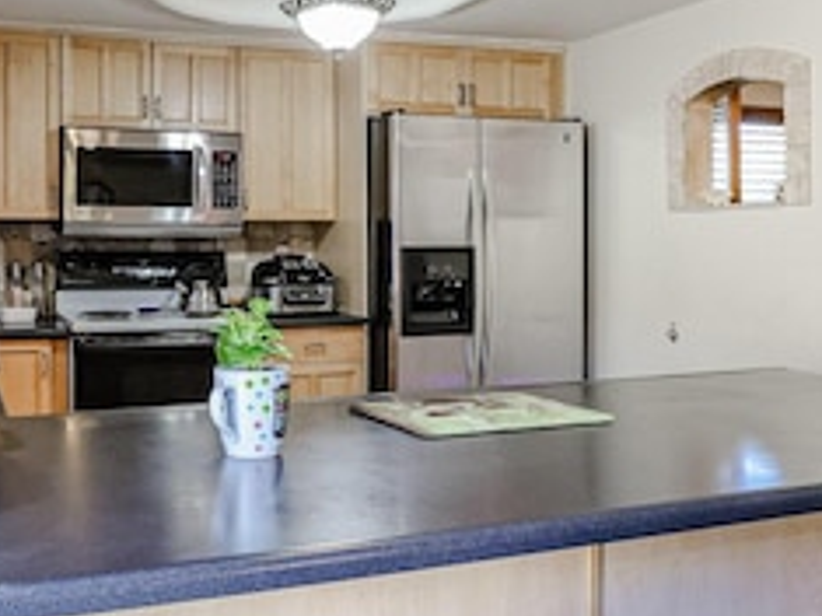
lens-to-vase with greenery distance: 1.8 metres
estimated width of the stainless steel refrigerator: 0.8 metres
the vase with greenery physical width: 0.1 metres
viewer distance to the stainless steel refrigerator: 4.6 metres
